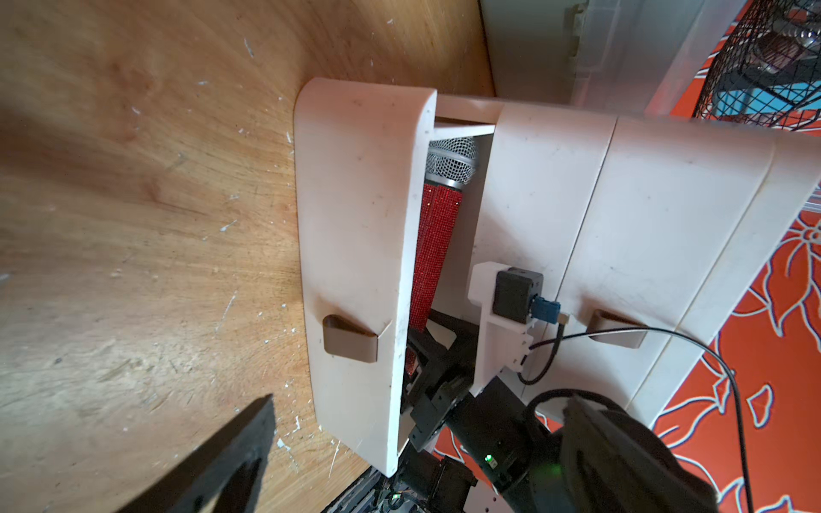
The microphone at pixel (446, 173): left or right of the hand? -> Right
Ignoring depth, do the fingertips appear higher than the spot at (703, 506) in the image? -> Yes
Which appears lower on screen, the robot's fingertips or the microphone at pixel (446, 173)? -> The robot's fingertips
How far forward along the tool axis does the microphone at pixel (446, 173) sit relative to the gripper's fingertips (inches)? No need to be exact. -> 7 in
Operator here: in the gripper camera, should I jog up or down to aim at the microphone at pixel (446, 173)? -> Up
